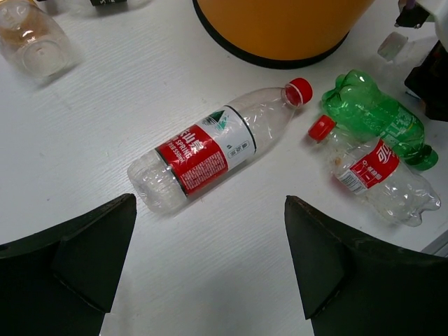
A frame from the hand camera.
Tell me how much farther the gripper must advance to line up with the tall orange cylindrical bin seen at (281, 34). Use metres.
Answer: roughly 0.228 metres
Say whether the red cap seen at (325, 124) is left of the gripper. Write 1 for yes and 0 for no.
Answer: 0
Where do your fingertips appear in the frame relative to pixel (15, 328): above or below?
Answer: above
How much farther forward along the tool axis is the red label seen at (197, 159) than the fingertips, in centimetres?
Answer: roughly 9.7 centimetres
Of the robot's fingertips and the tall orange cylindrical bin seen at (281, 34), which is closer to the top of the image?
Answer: the tall orange cylindrical bin seen at (281, 34)
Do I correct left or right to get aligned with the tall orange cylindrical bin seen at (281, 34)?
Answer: right
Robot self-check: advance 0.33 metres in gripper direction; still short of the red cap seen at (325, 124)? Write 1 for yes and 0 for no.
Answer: 0
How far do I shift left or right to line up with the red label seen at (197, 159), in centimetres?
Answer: left: 1.6 centimetres
